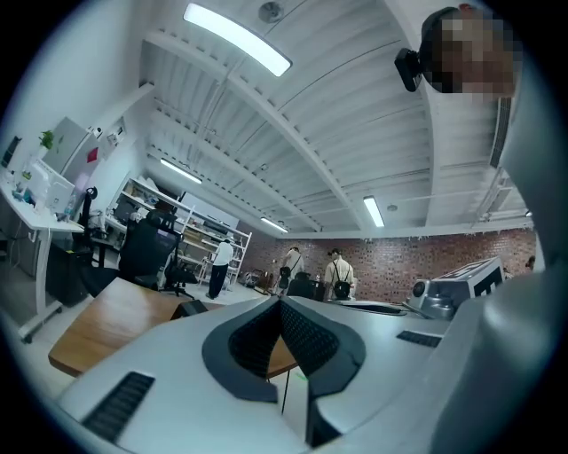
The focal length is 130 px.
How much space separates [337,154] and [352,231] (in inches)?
99.36

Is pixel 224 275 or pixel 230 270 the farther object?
pixel 230 270

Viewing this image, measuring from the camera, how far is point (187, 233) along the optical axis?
3.06 meters

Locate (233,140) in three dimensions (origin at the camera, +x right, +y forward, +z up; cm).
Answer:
(-91.4, 213.2, 152.9)

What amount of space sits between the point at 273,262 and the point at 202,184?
3786 mm

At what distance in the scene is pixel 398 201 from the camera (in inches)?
93.47

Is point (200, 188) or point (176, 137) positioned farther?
point (200, 188)

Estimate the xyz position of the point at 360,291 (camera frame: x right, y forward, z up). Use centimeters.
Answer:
(189.9, 284.0, -167.1)

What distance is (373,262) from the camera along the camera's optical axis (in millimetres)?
2954

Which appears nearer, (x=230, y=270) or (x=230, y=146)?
(x=230, y=146)

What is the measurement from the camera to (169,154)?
279.7 centimetres

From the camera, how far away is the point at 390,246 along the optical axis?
111.37 inches

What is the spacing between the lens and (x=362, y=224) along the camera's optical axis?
340.8 centimetres

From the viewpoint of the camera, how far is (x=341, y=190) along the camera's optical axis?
2.56 meters

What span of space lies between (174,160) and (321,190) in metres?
4.11

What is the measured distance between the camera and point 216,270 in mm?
2670

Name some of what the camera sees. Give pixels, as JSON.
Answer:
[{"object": "table", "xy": [106, 318]}]

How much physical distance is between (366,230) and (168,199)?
5.55 metres
